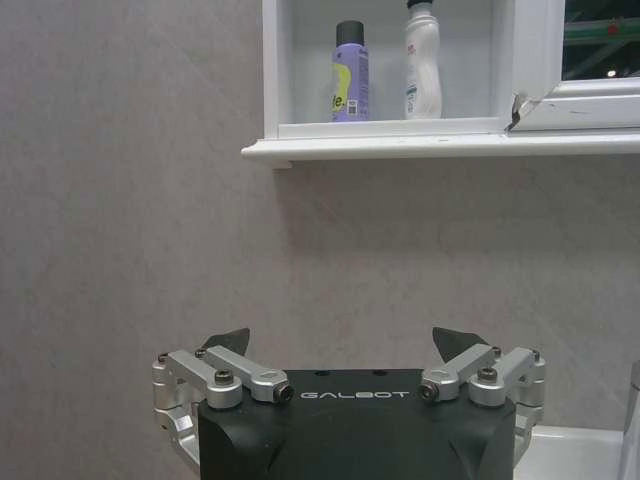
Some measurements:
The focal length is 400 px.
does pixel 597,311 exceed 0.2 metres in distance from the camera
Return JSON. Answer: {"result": true}
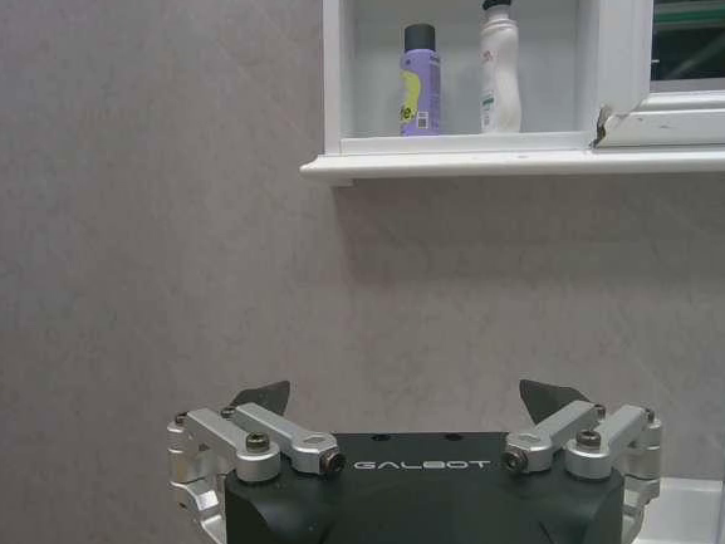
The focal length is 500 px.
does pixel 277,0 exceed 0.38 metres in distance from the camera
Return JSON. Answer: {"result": true}
